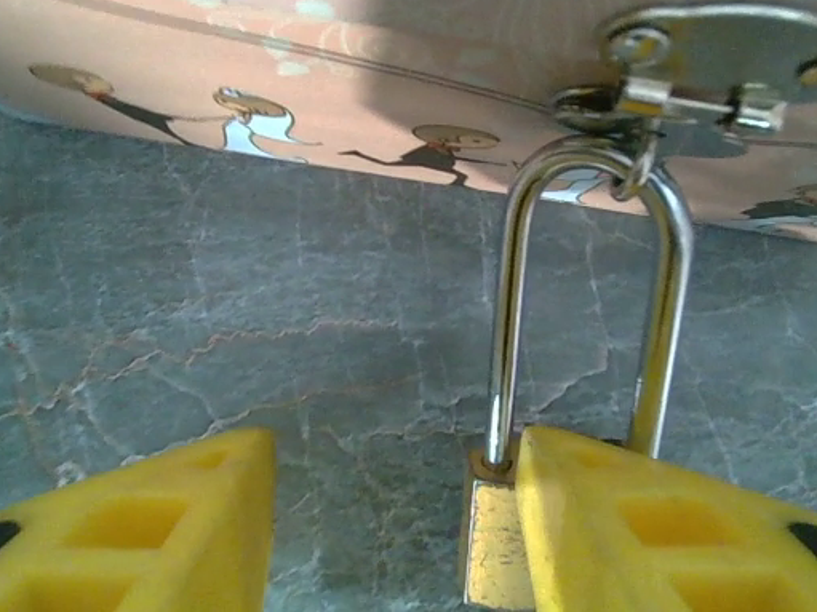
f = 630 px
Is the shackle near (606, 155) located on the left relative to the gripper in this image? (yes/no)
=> No
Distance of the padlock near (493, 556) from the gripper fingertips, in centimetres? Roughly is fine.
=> I estimate 2 cm.
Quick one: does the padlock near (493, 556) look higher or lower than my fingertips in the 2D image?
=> The padlock near (493, 556) is lower in the 2D image.
